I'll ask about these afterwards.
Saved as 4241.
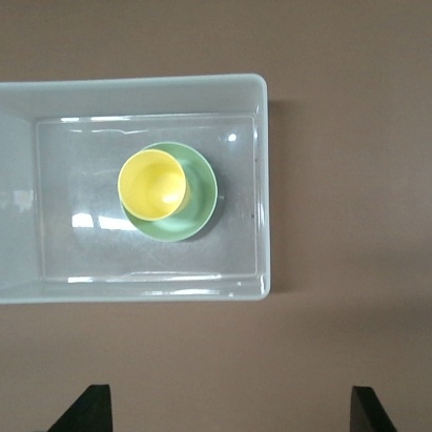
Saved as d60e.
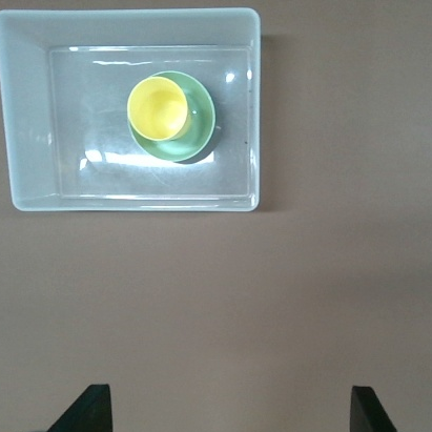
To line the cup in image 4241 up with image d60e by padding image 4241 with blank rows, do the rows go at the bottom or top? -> bottom
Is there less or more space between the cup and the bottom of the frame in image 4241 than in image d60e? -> less
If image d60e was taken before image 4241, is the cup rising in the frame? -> no
